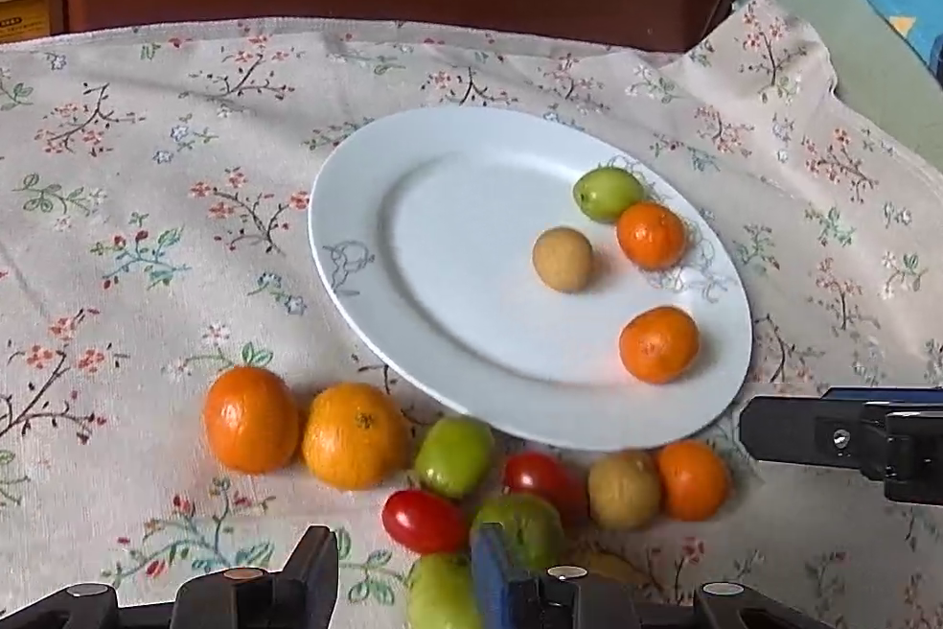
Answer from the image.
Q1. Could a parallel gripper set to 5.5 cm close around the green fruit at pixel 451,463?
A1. Yes

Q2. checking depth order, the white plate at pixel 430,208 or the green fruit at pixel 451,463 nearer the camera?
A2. The green fruit

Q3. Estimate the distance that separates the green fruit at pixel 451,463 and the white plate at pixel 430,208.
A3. Approx. 14.0 cm

